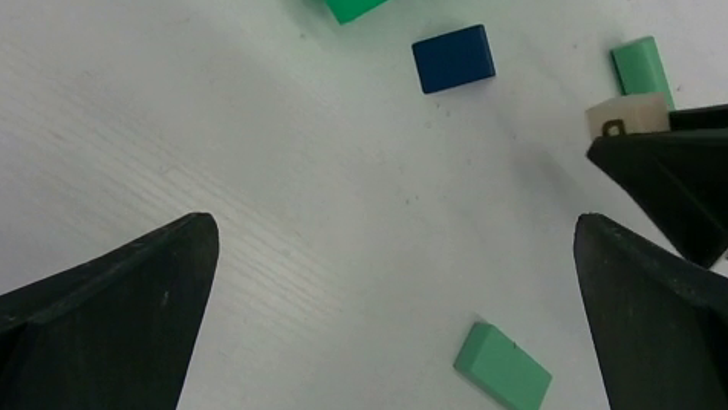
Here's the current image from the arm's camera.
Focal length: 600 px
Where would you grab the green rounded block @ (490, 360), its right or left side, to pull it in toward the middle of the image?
Left
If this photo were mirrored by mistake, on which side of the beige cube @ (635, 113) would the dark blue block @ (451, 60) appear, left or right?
Right
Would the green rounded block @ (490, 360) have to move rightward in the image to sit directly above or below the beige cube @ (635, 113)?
Yes
